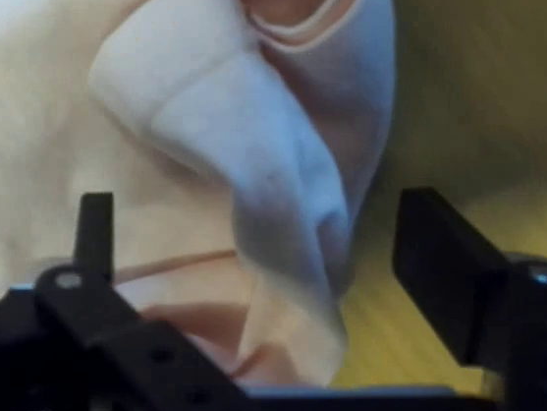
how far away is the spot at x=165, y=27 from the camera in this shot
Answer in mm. 161 mm
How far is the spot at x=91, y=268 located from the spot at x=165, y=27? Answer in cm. 6.4 cm
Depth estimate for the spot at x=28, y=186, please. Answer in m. 0.184 m
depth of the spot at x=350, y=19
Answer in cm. 16.0 cm
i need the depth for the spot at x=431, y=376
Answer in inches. 8.8 in
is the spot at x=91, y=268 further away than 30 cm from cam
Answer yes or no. no
